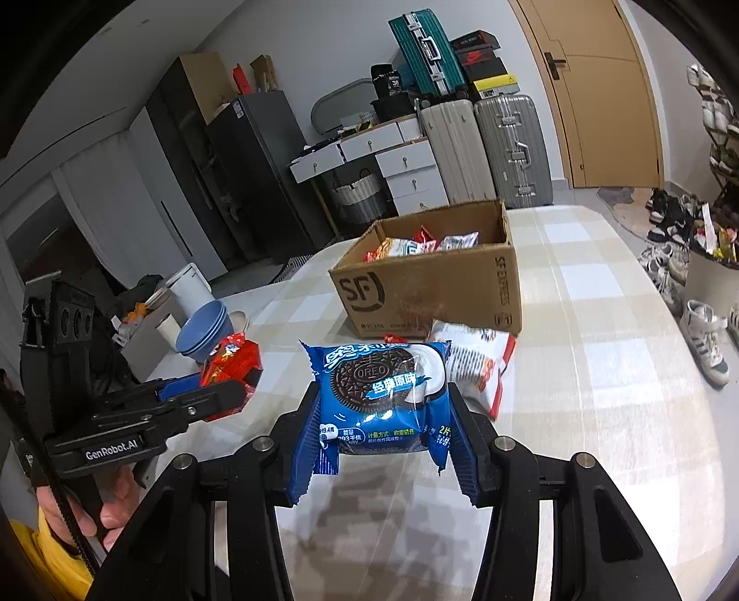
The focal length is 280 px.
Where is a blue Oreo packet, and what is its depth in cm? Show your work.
Position in the image: (383, 395)
Edge pixels: (375, 343), (377, 454)
Span in pixels = sqrt((377 - 375)^2 + (454 - 343)^2) = 111 px
Actual span ≈ 4.5 cm
Depth = focal length * actual span / span in pixels = 280 * 4.5 / 111 = 11.4 cm
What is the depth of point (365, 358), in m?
0.114
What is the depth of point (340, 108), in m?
1.713
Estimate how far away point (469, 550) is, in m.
0.140
